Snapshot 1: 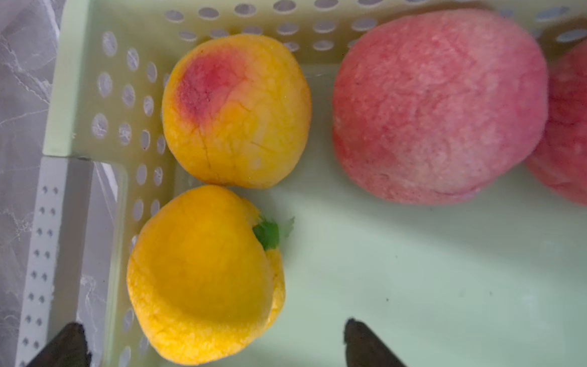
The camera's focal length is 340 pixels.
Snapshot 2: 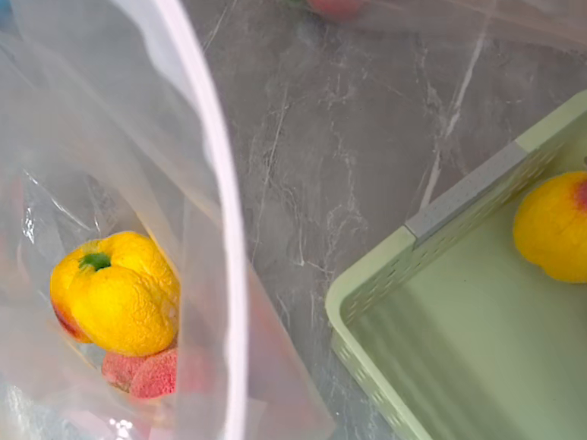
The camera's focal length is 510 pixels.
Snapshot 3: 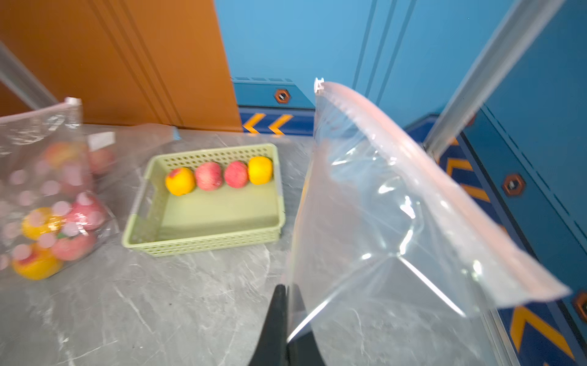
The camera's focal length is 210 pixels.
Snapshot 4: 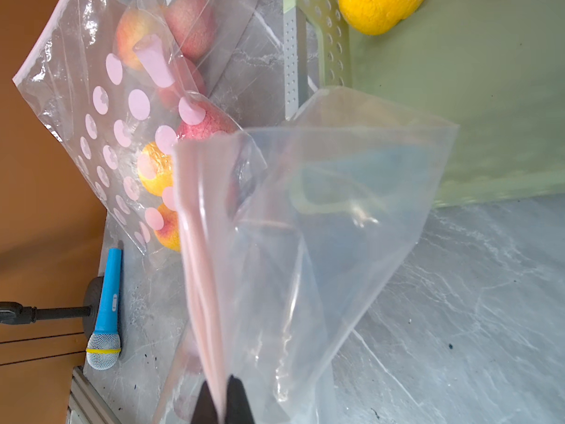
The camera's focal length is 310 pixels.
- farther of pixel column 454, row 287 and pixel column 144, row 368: pixel column 144, row 368
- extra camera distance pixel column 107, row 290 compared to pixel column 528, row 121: 245 mm
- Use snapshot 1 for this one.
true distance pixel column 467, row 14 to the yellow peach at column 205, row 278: 114 mm
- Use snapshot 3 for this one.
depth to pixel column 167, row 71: 545 mm
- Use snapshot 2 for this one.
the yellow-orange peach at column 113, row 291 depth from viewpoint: 261 mm
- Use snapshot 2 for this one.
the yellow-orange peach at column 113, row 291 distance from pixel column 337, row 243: 179 mm
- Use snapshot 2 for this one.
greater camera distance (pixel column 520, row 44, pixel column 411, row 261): pixel column 520, row 44
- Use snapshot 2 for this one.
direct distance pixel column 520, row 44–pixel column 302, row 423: 323 mm
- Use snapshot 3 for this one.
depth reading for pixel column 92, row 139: 489 mm
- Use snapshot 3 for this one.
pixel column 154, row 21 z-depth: 458 mm
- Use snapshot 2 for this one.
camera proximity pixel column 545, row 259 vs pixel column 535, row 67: pixel column 545, row 259
